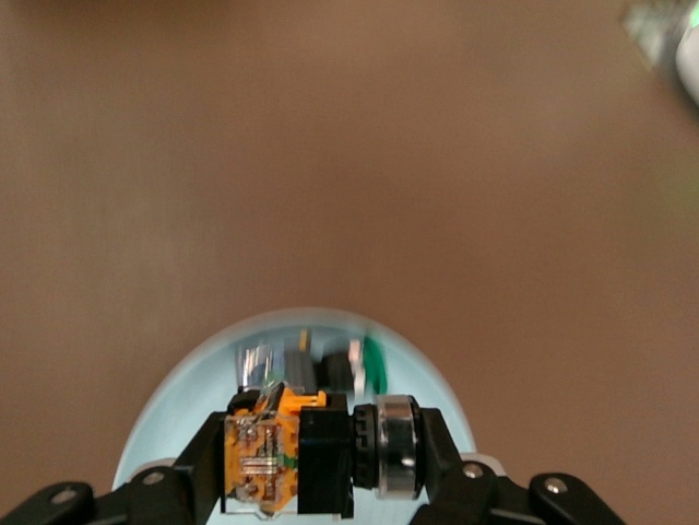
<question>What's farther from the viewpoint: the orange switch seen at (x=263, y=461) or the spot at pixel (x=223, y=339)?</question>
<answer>spot at pixel (x=223, y=339)</answer>
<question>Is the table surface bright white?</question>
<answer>No, the table surface is brown.</answer>
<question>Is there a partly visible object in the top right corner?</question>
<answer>Yes, a blurry object with white and green parts is partly visible there.</answer>
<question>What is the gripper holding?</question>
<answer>A black and orange part with a clear cover and a silver ring</answer>
